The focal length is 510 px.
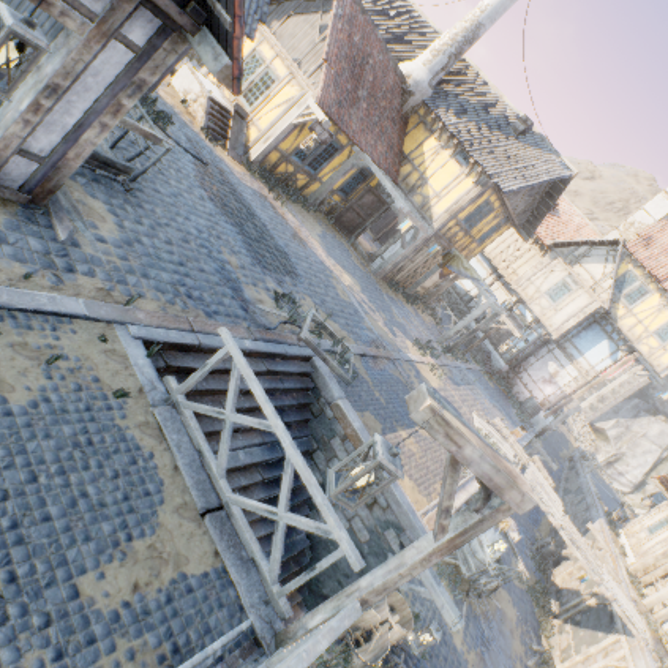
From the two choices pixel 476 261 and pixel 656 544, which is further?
pixel 476 261

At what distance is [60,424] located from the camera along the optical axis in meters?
5.01

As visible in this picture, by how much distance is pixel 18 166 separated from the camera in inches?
247

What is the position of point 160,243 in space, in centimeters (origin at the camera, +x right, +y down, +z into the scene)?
(-281, -150, 867)

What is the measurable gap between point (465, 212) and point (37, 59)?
17837mm

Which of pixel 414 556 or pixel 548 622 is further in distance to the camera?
pixel 548 622

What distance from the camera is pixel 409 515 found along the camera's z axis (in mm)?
9246

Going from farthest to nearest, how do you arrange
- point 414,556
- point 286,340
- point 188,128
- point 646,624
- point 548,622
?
point 548,622, point 646,624, point 188,128, point 286,340, point 414,556

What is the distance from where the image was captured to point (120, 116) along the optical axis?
6.35 metres

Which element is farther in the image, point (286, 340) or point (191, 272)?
point (286, 340)

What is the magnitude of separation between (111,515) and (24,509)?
0.72 meters

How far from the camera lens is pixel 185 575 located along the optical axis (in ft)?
16.2

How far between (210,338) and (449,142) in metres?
15.5

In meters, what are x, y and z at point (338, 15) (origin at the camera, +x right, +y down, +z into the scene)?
(0.21, -9.44, 14.79)

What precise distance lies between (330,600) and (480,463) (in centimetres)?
222

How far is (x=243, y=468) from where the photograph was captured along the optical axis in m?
8.63

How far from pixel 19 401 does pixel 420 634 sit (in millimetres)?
7753

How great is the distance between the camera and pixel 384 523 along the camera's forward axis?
9.52 m

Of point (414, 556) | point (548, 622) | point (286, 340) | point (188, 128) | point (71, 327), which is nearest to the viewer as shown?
point (414, 556)

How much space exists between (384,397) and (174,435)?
7.00 m

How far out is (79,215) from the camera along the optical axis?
7.35m

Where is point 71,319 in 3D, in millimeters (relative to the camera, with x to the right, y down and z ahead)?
(-2892, -168, 6003)

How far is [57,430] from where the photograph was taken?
4.95m
